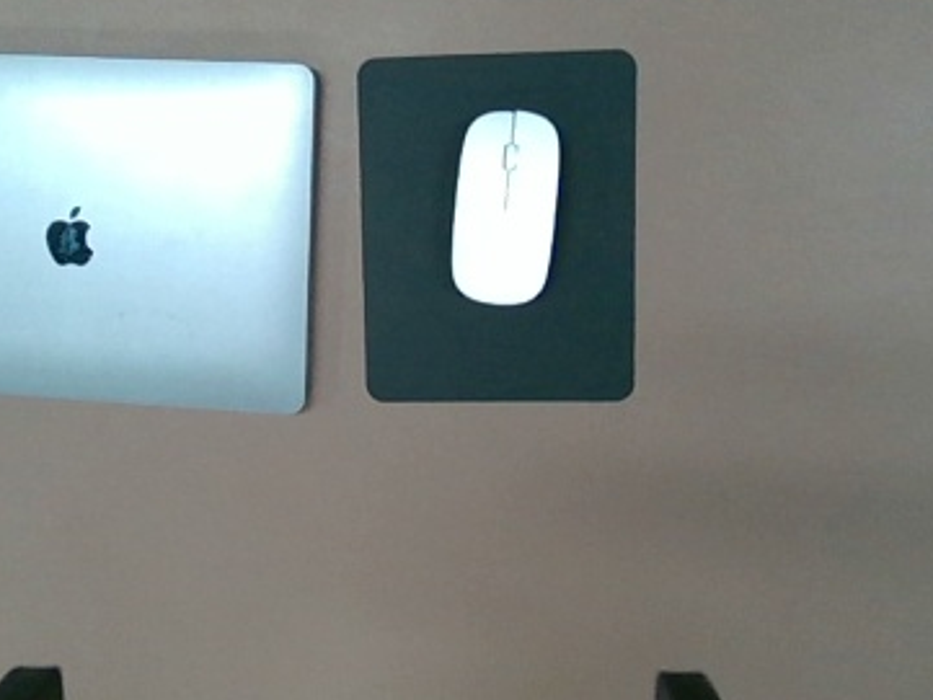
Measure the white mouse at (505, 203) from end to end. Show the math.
Real span ≈ 11.3 cm
Edges: (499, 304), (512, 111)
Apparent span = √((512 - 499)² + (304 - 111)²) = 193 px
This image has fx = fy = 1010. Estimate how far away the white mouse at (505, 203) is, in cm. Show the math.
Distance from the camera = focal length · real span / apparent span = 1010 · 11.3 / 193 = 59.1 cm
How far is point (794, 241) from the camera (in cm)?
59.2
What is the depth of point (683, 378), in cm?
60.9
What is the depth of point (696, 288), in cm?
60.0
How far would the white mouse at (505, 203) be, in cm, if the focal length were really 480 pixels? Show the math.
Distance from the camera = focal length · real span / apparent span = 480 · 11.3 / 193 = 28.1 cm
